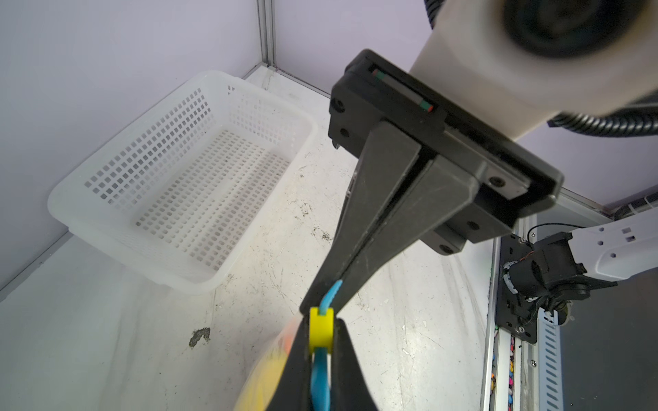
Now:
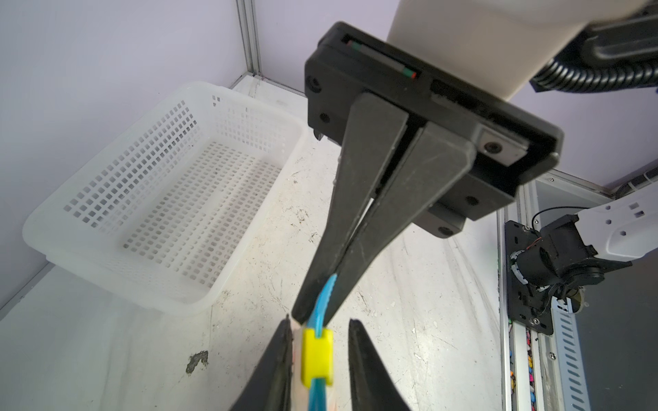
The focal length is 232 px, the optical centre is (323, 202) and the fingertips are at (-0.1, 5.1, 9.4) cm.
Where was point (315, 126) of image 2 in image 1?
[334, 138]
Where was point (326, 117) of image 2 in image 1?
[346, 132]
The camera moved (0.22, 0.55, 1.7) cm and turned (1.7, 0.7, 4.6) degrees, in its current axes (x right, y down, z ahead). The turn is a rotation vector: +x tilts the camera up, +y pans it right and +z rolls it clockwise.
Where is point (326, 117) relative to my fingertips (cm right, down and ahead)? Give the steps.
Match in image 1: (346, 132)
Lens distortion: small
With the camera's turn undone = (346, 132) rotated by (-1.7, -0.7, -4.6) degrees = (338, 138)
Shift in y = 138 - 117 = 21 px
Pixels from centre = 138 - 202 = -64 px
Depth = (focal length * move down - pixels from centre * move ahead) / shift = (232 * 0.55 - (-64) * 1.7) / 21 = (127.6 - (-108.8)) / 21 = 236.4 / 21 = 11.3 cm
Right of the camera ≈ 0.2 cm
Down from the camera ≈ -3.9 cm
Offset = (right, down, depth) - fingertips = (0.2, -3.9, 11.3) - (-0.1, 5.1, 9.4) = (0.3, -9.0, 1.9) cm
Would the fingertips close on that exact spot? no
